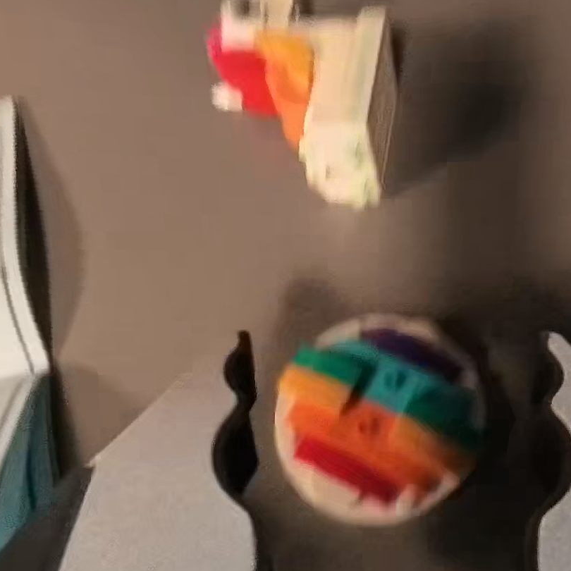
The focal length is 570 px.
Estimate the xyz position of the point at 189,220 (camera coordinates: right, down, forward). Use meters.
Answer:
(-0.031, -0.020, 0.226)

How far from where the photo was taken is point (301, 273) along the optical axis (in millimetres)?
203

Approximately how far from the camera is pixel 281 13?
0.767ft

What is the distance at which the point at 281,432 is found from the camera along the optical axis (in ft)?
0.558

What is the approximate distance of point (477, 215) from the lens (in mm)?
198

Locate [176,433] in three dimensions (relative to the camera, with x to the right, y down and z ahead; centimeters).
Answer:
(-1.8, 2.6, 10.0)

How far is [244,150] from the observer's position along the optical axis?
237 millimetres

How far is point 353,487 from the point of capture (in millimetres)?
153

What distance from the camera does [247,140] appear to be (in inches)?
9.43

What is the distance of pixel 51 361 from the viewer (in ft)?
0.681

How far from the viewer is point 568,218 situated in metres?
0.189
